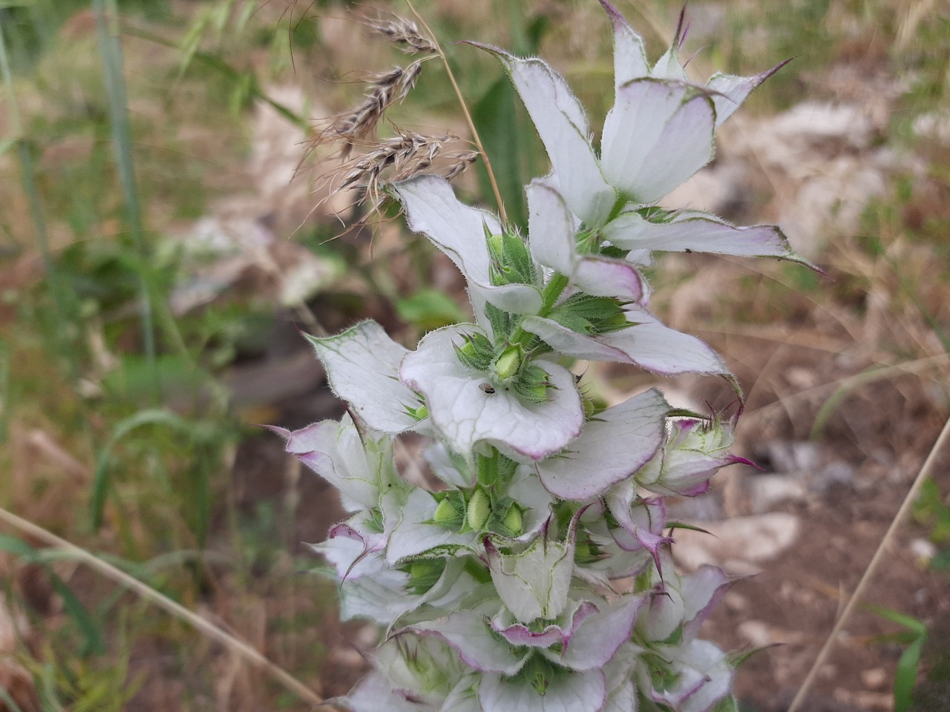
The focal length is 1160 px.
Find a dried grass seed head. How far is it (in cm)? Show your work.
Pixel: (402, 34)
Edge pixels: (364, 17), (435, 50)
Size in the image = sqrt((435 - 364)**2 + (50 - 17)**2) = 78 px
Actual size ~ 1.3 cm
Depth = focal length * actual size / size in the image = 1160 * 1.3 / 78 = 19.3 cm
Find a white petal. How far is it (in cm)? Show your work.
Pixel: (634, 345)
Edge pixels: (522, 325), (725, 365)
Size in the image = sqrt((725 - 522)**2 + (365 - 325)**2) = 207 px
Actual size ~ 3.0 cm
Depth = focal length * actual size / size in the image = 1160 * 3.0 / 207 = 16.8 cm
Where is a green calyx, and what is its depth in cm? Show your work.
Pixel: (591, 314)
Edge pixels: (551, 311), (626, 316)
Size in the image = sqrt((626 - 551)**2 + (316 - 311)**2) = 75 px
Actual size ~ 1.1 cm
Depth = focal length * actual size / size in the image = 1160 * 1.1 / 75 = 17.0 cm
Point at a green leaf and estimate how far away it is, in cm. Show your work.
Pixel: (502, 147)
Edge pixels: (495, 83), (514, 223)
Size in the image = sqrt((514 - 495)**2 + (223 - 83)**2) = 141 px
Actual size ~ 3.8 cm
Depth = focal length * actual size / size in the image = 1160 * 3.8 / 141 = 31.3 cm
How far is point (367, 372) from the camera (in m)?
0.18
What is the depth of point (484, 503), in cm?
17.7
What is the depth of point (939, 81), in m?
0.43
